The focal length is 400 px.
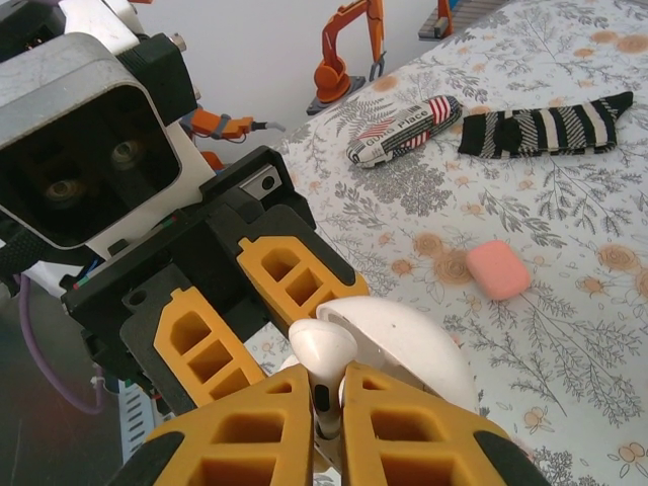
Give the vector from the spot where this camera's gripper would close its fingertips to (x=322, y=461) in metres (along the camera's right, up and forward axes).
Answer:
(-0.001, -0.023, 0.011)

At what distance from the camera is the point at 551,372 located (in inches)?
12.95

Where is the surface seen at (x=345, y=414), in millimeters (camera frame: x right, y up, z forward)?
(4, -31, 70)

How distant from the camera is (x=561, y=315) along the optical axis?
0.35m

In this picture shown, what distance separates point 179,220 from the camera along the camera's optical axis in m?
0.14

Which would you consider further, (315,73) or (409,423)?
(315,73)

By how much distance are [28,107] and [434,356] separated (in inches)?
4.07

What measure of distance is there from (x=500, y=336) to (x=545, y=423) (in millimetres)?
76

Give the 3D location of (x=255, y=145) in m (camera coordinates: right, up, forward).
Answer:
(-0.127, 0.178, 0.732)

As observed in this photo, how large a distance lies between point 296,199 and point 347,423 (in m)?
0.12

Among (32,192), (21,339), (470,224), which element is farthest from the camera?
(21,339)

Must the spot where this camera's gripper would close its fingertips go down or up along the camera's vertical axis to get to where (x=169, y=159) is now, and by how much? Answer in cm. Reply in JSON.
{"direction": "up", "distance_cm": 5.8}

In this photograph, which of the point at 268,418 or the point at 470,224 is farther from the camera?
the point at 470,224

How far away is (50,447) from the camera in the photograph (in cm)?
44.5

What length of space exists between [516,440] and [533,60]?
19.94 inches

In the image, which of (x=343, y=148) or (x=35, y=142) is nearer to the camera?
(x=35, y=142)

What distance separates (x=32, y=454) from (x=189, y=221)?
0.48 m

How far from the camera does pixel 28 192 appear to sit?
0.299ft

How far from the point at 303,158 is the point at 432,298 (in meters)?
0.31

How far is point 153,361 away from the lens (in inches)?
4.55

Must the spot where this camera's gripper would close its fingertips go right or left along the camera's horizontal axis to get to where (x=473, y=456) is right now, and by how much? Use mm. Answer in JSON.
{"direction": "right", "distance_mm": 21}

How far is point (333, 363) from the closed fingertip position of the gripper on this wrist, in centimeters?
1.0

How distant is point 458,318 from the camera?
381 mm

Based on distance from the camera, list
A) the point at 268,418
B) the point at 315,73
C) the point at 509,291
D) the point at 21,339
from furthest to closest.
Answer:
the point at 315,73 > the point at 21,339 > the point at 509,291 > the point at 268,418

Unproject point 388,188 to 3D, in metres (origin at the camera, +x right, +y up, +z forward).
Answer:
(0.081, 0.068, 0.510)

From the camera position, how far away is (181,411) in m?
0.11

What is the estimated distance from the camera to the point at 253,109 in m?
0.69
